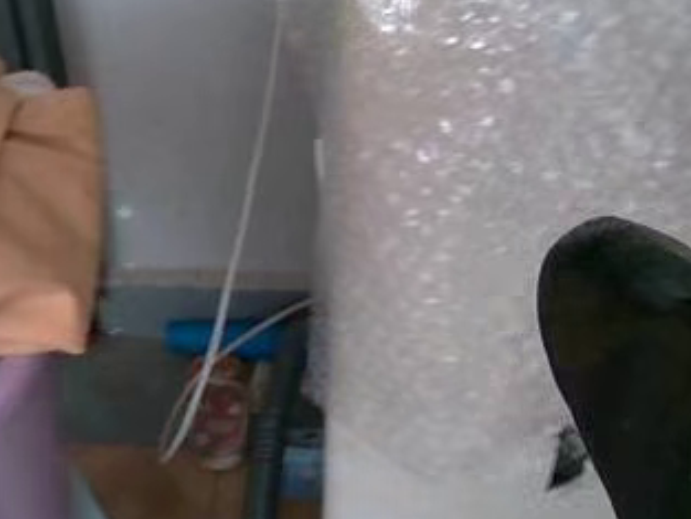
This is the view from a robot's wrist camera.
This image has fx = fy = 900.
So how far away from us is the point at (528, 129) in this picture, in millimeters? It's 362 millimeters away.
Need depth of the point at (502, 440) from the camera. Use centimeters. Looks like 48.0 centimeters.
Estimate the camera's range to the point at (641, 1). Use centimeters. It's roughly 32.5 centimeters from the lens.
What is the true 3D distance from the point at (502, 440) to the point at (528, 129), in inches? 7.3 inches or so.
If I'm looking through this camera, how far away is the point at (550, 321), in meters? 0.109 meters from the camera.
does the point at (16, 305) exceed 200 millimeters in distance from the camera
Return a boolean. True
